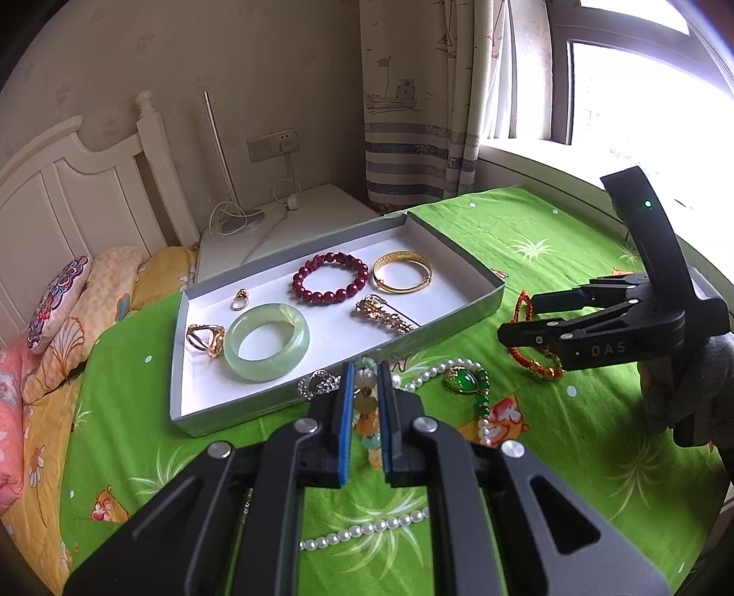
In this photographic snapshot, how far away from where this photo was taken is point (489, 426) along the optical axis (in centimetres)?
16.6

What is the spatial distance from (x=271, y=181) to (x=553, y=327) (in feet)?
3.198

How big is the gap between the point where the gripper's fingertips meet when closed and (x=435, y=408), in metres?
0.082

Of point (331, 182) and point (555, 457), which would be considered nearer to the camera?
point (555, 457)

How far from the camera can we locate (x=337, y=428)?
77 millimetres

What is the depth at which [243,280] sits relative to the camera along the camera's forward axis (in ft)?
0.973

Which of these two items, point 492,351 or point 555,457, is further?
point 492,351

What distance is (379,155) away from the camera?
71.6 cm

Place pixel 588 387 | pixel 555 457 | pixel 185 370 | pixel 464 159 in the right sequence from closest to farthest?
pixel 555 457, pixel 588 387, pixel 185 370, pixel 464 159

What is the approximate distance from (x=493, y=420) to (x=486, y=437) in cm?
1.5

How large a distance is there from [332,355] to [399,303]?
0.081m

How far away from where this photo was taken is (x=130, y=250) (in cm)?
69.2

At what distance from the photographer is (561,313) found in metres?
0.221

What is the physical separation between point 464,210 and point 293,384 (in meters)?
0.354

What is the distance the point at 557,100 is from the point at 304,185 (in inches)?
36.68

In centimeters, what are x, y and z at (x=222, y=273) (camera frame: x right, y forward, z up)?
(-16.0, 28.5, 3.3)

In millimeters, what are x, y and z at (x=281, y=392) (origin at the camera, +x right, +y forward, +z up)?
(-58, 179, -61)

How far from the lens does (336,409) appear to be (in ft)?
0.284

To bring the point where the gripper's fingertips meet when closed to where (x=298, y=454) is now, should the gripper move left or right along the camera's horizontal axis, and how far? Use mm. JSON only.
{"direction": "left", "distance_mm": 18}

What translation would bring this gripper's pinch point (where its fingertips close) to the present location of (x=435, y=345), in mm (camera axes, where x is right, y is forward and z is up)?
(57, 93, 0)

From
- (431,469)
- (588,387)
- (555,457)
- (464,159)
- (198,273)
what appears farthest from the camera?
(198,273)

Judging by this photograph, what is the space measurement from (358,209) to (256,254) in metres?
0.317

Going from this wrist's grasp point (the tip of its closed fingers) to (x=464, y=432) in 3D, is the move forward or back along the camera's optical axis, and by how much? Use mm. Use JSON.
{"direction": "forward", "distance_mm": 36}

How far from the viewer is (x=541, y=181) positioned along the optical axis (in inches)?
17.17

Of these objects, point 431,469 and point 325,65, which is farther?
point 325,65

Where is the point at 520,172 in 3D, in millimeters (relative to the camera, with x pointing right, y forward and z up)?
(314, 469, 266)

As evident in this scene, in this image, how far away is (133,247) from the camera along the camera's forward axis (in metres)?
0.708
